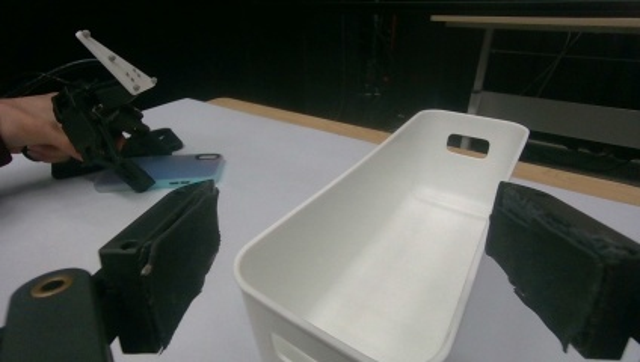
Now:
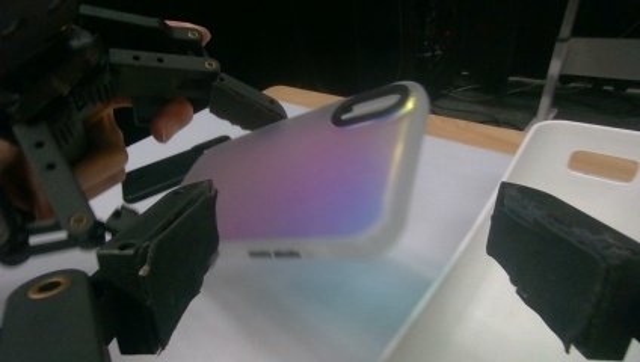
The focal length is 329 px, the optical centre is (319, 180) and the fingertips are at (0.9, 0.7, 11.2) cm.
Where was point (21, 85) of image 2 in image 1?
out of view
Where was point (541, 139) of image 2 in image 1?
[423, 123]
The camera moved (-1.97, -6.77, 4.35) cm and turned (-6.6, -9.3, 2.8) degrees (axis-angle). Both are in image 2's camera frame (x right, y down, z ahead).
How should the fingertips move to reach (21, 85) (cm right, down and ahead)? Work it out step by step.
In image 1: out of view, so can't triangulate
Depth by eye ≈ 11.9 cm
Right of the camera = (x − centre x) × depth ÷ focal length = (21 − 319) × 11.9 ÷ 329 = -10.8 cm
Down from the camera = (y − centre y) × depth ÷ focal length = (85 − 180) × 11.9 ÷ 329 = -3.4 cm
From the fingertips = (right, down, depth) − fingertips = (-10.8, -3.4, 11.9) − (0.9, 0.7, 11.2) = (-11.7, -4.1, 0.7) cm
If I closed now, would that point be between the fingertips? no
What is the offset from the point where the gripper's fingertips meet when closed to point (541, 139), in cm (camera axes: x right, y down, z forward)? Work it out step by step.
In image 1: (423, 123)
Lens distortion: small
Corrected for the turn = (423, 123) rotated by (6.6, 9.3, -2.8) degrees = (485, 71)
Parallax in y = 71 − 139 = -68 px
Pixels from centre = 71 − 180 = -109 px
Depth = (focal length × move down − pixels from centre × move ahead) ÷ parallax = (329 × (-6.77) − (-109) × 4.35) ÷ (-68) = (-2227.33 − (-474.15)) ÷ (-68) = -1753.18 ÷ (-68) = 25.8 cm
Right of the camera = (x − centre x) × depth ÷ focal length = (541 − 319) × 25.8 ÷ 329 = 17.4 cm
Down from the camera = (y − centre y) × depth ÷ focal length = (139 − 180) × 25.8 ÷ 329 = -3.2 cm
From the fingertips = (right, down, depth) − fingertips = (17.4, -3.2, 25.8) − (0.9, 0.7, 11.2) = (16.5, -3.9, 14.6) cm
If I closed now, would that point be between the fingertips? no
